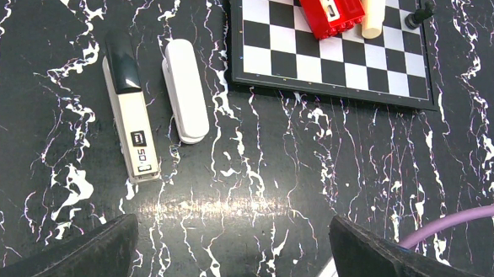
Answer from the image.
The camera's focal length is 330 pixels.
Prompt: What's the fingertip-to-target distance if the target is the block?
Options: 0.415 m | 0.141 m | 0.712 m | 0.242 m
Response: 0.415 m

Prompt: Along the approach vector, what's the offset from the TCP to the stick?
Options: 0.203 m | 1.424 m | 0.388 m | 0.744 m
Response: 0.388 m

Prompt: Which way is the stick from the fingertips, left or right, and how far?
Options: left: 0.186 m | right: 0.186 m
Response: right: 0.186 m

